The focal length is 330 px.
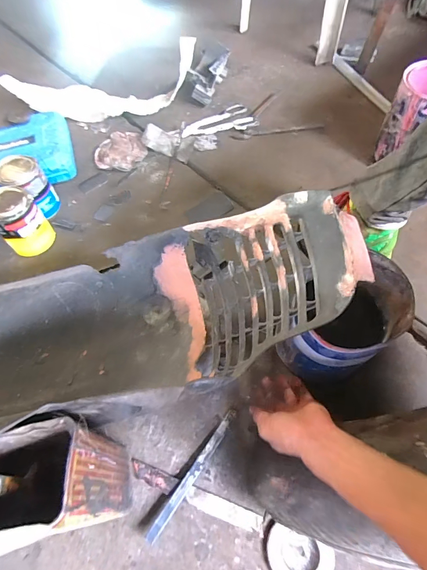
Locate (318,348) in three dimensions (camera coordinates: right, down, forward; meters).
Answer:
(0.151, 0.092, 0.483)

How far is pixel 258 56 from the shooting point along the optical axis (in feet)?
3.795

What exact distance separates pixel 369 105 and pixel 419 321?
0.654 m

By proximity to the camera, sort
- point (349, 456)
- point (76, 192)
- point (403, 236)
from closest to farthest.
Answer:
1. point (349, 456)
2. point (403, 236)
3. point (76, 192)

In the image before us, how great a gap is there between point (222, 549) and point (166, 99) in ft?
3.670

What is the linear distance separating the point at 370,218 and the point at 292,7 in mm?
1103

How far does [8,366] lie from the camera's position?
0.622m

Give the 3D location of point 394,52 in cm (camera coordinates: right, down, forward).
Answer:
(51.3, -66.0, 100.0)

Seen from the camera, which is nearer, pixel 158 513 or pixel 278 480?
pixel 278 480

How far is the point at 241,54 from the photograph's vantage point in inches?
45.59

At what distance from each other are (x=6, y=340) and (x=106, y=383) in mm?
220

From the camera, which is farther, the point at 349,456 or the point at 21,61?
the point at 21,61

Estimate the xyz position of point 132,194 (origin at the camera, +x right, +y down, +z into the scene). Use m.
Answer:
(-0.211, -0.231, 0.867)

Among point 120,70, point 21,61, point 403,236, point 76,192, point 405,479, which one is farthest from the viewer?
point 21,61

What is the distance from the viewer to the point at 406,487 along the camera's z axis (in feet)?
1.010

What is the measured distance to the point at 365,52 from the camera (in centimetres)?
108.3

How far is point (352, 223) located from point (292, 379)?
9.35 inches

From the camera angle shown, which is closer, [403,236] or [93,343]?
[93,343]

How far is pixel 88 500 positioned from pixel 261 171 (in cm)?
79.6

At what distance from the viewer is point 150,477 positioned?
535 mm

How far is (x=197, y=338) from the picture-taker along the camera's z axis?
58.2cm

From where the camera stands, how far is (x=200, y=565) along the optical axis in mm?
475

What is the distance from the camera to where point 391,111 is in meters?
0.767
